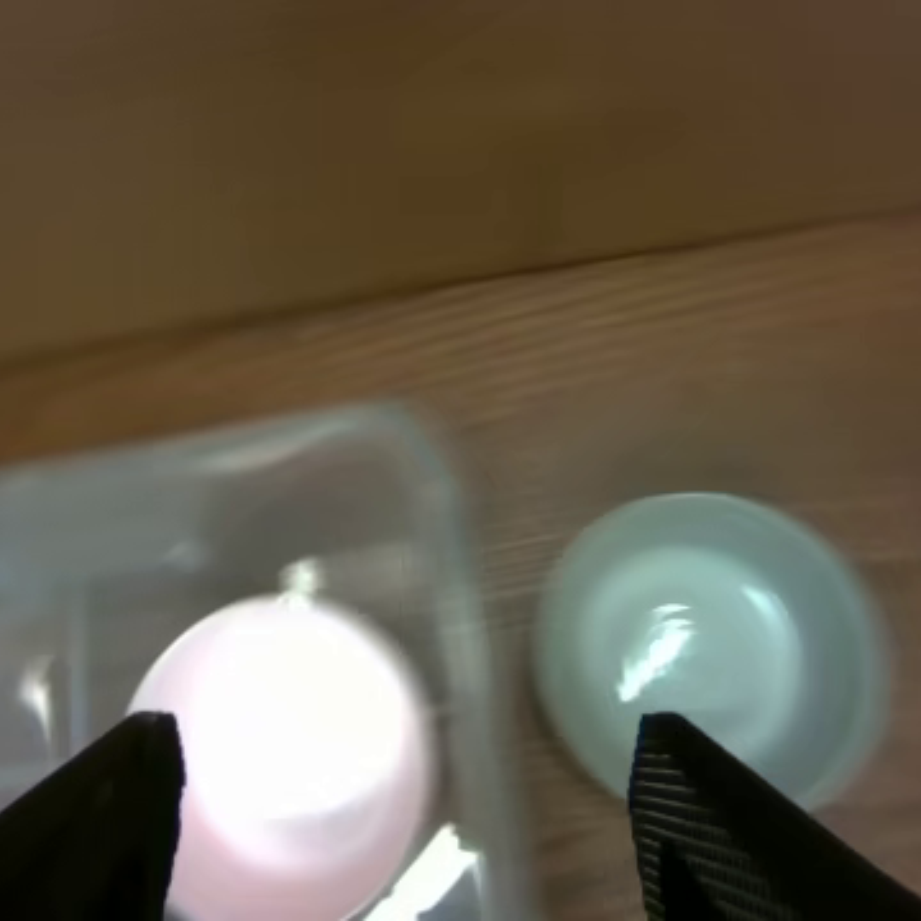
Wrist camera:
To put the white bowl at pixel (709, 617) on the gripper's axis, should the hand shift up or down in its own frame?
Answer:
down
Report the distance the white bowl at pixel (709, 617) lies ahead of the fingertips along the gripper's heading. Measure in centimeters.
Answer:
approximately 22.0cm
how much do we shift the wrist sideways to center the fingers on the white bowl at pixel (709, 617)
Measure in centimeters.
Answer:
right: 13.3cm
